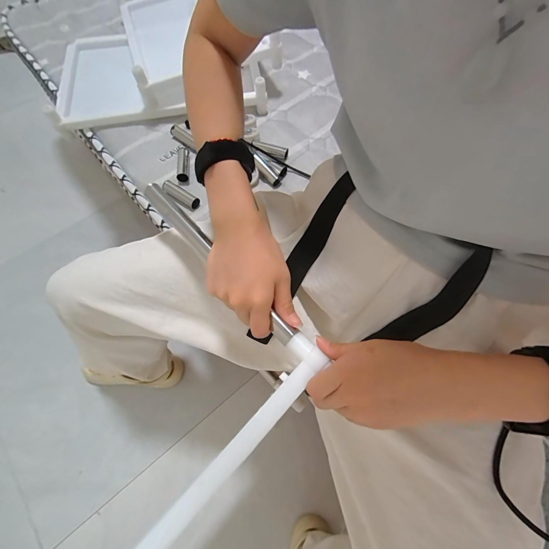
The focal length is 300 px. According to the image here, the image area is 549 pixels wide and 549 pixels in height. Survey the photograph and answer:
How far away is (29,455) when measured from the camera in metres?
0.722

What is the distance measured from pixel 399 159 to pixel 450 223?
0.218 feet

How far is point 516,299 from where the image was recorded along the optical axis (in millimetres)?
270

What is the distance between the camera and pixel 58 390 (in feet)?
2.601

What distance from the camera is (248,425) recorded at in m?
0.259

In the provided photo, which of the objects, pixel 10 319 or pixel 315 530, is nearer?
pixel 315 530

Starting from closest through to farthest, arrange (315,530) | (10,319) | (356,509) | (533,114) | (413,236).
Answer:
(533,114) < (413,236) < (356,509) < (315,530) < (10,319)

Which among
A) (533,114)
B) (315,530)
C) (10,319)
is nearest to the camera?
(533,114)

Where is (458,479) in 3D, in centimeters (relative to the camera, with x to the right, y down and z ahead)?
(17.0, 18.9, 27.5)

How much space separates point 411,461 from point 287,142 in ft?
1.875

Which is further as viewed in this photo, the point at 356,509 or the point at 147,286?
the point at 147,286

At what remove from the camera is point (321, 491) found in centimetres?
67.4

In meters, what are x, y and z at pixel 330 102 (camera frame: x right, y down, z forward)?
(0.124, -0.379, 0.656)

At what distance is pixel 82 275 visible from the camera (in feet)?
1.345

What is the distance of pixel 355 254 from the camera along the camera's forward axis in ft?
1.029

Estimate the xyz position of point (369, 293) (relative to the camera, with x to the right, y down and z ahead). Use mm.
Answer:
(100, 20, 313)

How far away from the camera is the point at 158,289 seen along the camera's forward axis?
394 millimetres

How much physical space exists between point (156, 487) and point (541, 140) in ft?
2.945

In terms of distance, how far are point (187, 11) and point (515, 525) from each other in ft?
3.889

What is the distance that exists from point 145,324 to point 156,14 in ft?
2.819

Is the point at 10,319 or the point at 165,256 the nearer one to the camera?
the point at 165,256

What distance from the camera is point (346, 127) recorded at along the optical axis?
1.117ft

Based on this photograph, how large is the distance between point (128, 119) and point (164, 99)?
87mm
